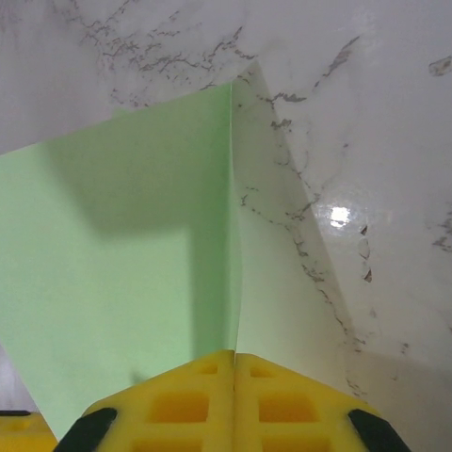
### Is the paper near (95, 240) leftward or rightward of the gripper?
left

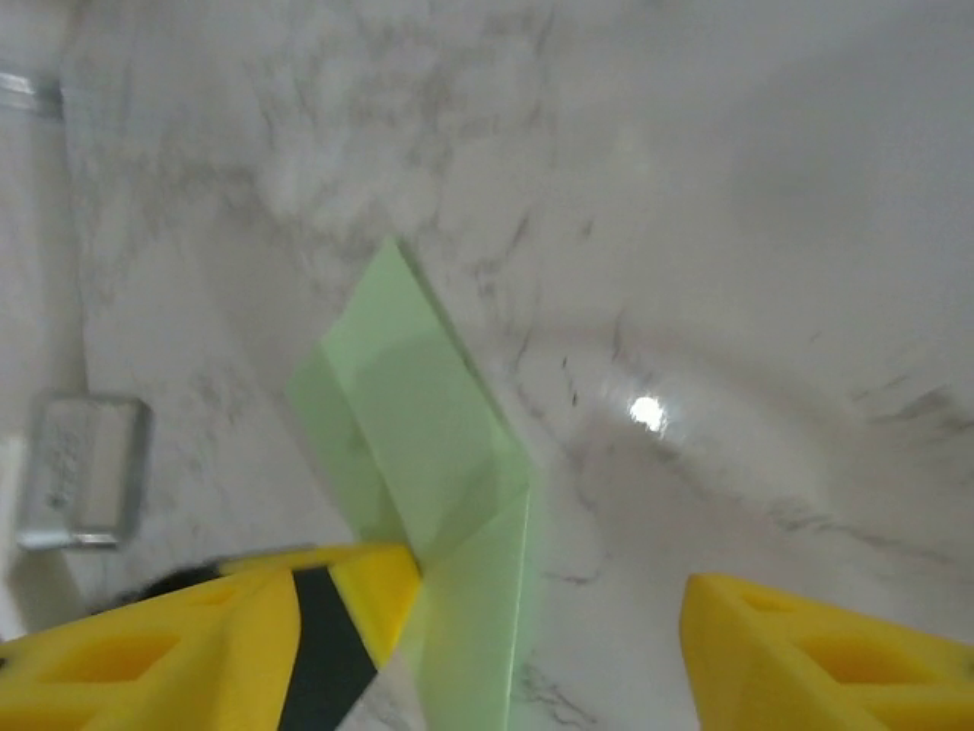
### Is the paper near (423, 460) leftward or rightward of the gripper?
left

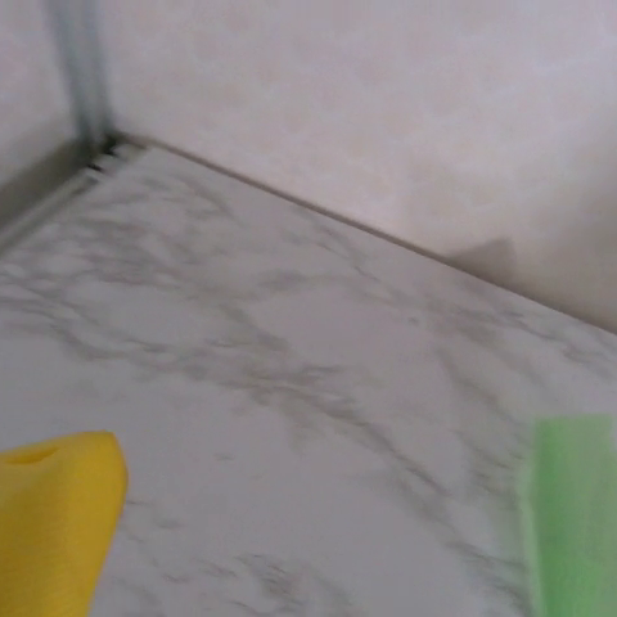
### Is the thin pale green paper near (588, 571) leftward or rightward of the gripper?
right

